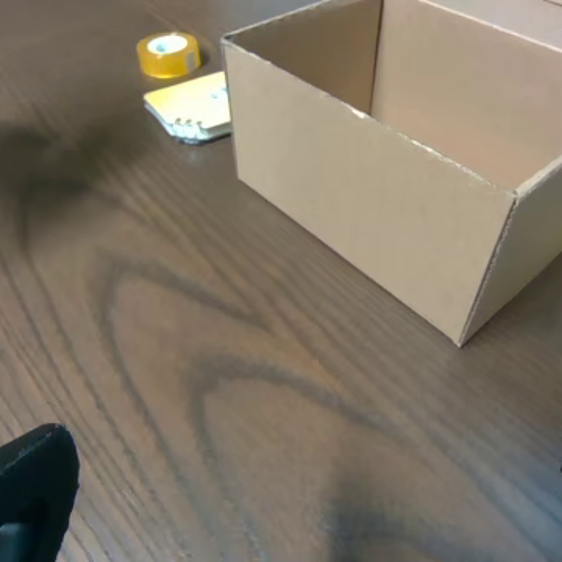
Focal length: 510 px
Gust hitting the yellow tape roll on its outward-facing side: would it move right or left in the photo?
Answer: Right
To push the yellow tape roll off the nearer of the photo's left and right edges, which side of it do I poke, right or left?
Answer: Right
